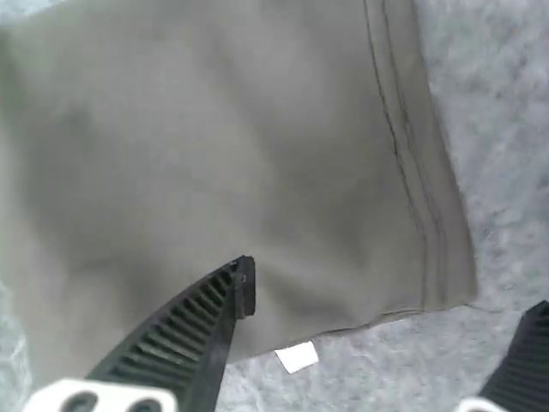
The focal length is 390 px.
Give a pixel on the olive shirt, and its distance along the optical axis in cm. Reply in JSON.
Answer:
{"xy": [214, 154], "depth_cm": 16.6}

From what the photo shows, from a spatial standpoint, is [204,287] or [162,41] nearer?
[204,287]

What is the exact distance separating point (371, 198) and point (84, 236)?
12.9cm

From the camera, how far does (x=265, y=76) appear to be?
0.160 metres

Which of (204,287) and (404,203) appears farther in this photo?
(404,203)

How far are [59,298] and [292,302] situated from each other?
0.108 metres

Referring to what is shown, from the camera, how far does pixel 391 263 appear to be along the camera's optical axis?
163 millimetres

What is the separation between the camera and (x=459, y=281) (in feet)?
0.529

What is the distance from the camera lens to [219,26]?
6.30 inches

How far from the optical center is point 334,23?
0.156 metres

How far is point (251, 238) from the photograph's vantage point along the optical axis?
6.61 inches

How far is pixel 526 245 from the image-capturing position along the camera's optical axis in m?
0.157

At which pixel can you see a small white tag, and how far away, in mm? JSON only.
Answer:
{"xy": [296, 356], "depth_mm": 172}

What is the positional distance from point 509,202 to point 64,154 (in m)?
0.189

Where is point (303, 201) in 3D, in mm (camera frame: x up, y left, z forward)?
(2, -9, 164)

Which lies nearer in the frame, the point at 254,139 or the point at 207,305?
the point at 207,305

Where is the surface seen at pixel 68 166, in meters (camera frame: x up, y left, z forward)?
(0.018, 0.095, 0.172)

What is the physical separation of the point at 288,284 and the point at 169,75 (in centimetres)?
10.3

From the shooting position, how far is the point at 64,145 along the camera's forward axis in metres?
0.171
